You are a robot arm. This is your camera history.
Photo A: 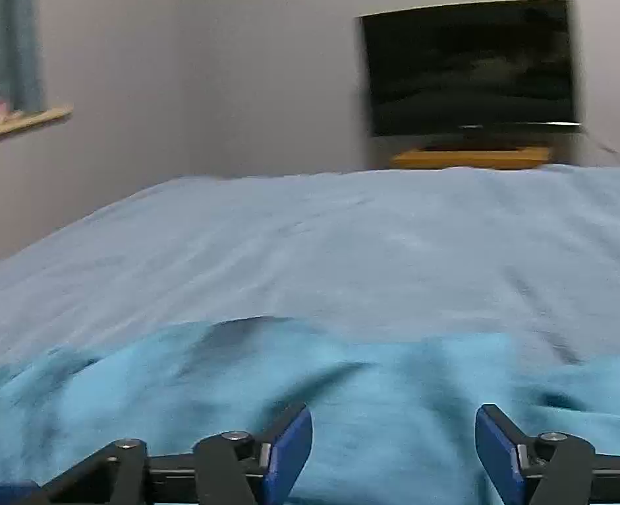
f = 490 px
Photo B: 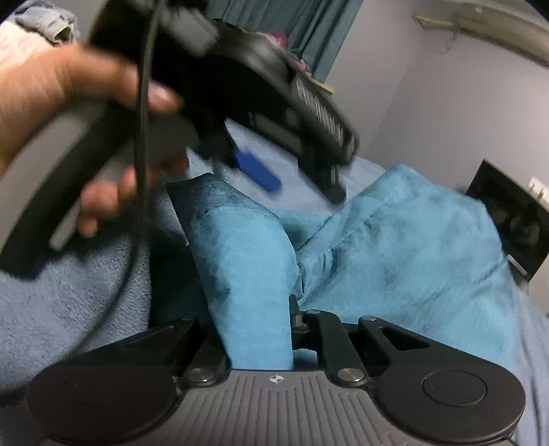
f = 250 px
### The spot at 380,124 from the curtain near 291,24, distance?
I'd say 1.28 m.

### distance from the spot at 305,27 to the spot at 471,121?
Best guess: 1.60 m.

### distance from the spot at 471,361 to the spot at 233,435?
They're about 0.07 m apart.

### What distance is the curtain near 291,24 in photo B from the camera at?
1.56 m or so.

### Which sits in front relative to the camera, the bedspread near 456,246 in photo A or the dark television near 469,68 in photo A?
Looks like the bedspread.

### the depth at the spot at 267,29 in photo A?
It's about 2.07 m away.

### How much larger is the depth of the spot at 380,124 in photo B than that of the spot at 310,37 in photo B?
Around 0.56 m, I think.

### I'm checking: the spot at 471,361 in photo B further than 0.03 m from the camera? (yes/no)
Yes.

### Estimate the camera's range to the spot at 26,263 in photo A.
0.81 m.

